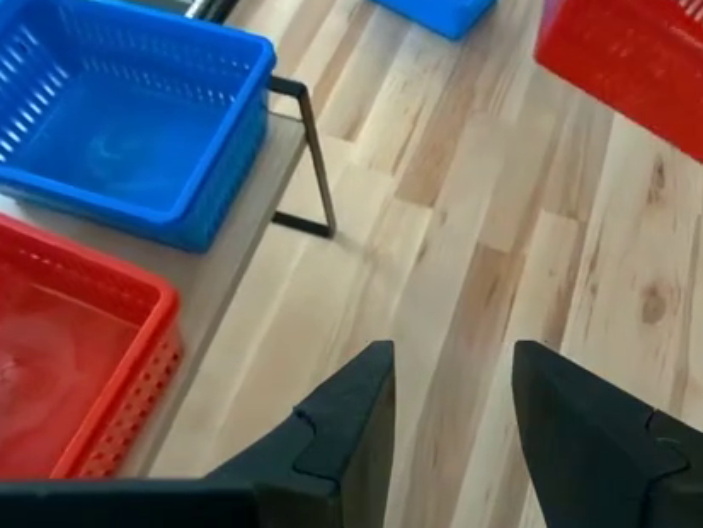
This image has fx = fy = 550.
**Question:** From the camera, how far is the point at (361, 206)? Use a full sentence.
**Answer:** The distance from the camera to the point at (361, 206) is 486 mm.

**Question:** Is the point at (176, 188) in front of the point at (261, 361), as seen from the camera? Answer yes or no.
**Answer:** yes

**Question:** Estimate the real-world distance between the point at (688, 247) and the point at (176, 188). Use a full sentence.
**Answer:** The estimated distance from the point at (176, 188) to the point at (688, 247) is 407 mm.

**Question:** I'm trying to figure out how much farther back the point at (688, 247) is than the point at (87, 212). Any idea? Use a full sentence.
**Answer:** The point at (688, 247) sits deeper in the scene than the point at (87, 212), by 157 mm.

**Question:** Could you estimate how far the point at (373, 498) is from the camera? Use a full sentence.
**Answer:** The distance from the camera to the point at (373, 498) is 78 mm.

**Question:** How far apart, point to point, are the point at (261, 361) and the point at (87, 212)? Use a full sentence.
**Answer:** From the point at (261, 361) to the point at (87, 212) it is 190 mm.

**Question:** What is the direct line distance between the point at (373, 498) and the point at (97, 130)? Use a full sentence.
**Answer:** Measured in 3D, the distance from the point at (373, 498) to the point at (97, 130) is 323 mm.

